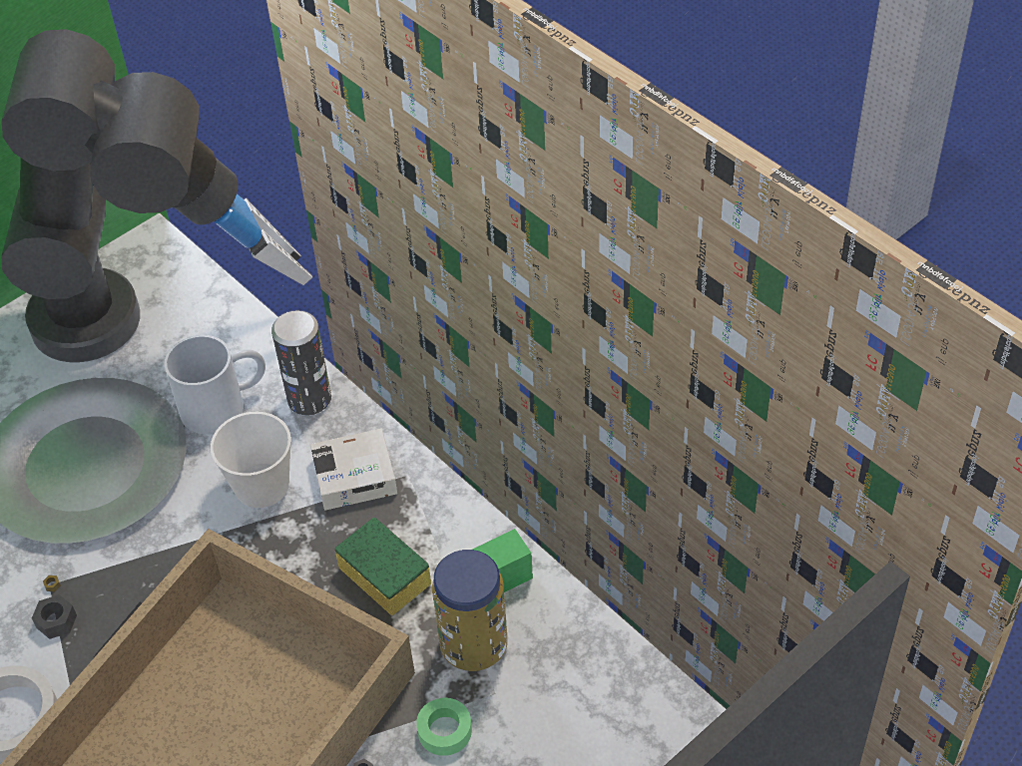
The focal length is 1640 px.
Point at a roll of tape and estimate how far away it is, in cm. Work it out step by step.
Location: (448, 741)
Edges: (439, 698), (449, 754)
Size in the image = sqrt((449 - 439)**2 + (754 - 698)**2) = 57 px
True size ~ 5.9 cm
Depth = focal length * true size / size in the image = 1640 * 5.9 / 57 = 169.8 cm
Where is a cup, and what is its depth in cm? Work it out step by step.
Location: (253, 453)
Edges: (251, 412), (251, 506)
Size in the image = 506 - 412 = 94 px
True size ~ 10.6 cm
Depth = focal length * true size / size in the image = 1640 * 10.6 / 94 = 184.9 cm
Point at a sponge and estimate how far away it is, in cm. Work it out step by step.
Location: (383, 566)
Edges: (351, 536), (416, 595)
Size in the image = sqrt((416 - 351)**2 + (595 - 536)**2) = 88 px
True size ~ 9.7 cm
Depth = focal length * true size / size in the image = 1640 * 9.7 / 88 = 180.8 cm
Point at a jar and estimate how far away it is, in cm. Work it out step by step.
Location: (470, 609)
Edges: (436, 613), (504, 607)
Size in the image = sqrt((504 - 436)**2 + (613 - 607)**2) = 68 px
True size ~ 6.9 cm
Depth = focal length * true size / size in the image = 1640 * 6.9 / 68 = 166.4 cm
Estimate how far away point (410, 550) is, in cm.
177.1
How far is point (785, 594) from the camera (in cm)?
194.9
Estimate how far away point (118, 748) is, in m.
1.672
